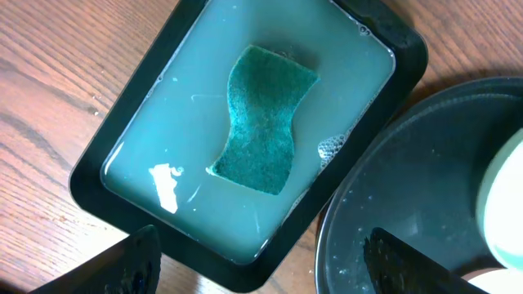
### What forward advance puts the fingertips level with the sponge?
5.1 in

